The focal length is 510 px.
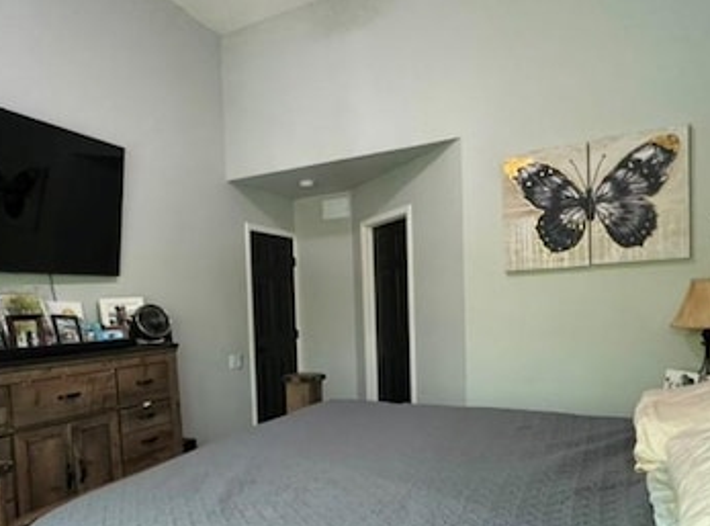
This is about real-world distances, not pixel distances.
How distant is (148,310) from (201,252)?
0.87 m

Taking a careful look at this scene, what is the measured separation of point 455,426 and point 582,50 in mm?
2328

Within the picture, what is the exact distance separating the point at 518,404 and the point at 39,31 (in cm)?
351

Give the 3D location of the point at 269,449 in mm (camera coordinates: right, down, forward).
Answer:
(-307, 663, 1701)

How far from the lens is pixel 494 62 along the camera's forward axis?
3367 mm

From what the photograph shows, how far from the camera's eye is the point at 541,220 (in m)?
3.13

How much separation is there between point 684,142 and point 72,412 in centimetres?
339

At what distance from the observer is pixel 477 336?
3286 millimetres

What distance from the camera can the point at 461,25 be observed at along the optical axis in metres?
3.47

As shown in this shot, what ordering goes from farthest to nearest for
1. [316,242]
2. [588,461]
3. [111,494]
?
1. [316,242]
2. [588,461]
3. [111,494]

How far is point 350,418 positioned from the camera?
7.16ft

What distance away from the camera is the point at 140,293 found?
10.9ft

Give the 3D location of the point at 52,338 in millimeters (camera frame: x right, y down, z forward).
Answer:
(-1591, 408, 2550)

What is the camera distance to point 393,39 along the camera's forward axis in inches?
144

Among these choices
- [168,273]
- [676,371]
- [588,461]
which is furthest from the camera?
[168,273]

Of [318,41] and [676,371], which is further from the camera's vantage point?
[318,41]

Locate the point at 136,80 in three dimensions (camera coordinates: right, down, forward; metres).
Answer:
(-1.47, -1.17, 3.52)

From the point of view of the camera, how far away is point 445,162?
11.7ft

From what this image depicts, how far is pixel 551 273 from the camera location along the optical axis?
3121mm

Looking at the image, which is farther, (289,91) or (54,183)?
(289,91)

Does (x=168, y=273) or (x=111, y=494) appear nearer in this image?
(x=111, y=494)

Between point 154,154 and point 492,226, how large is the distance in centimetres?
231

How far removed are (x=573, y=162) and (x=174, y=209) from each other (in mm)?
2622
